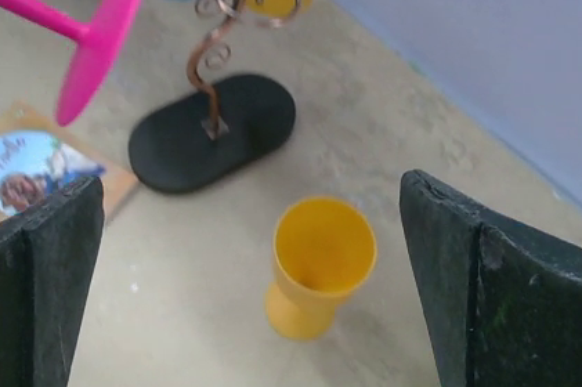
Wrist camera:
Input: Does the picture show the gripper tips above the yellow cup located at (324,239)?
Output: Yes.
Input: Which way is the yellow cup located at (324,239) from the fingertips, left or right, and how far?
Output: 6.3 cm right.
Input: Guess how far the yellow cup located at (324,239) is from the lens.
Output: 48.9 cm.
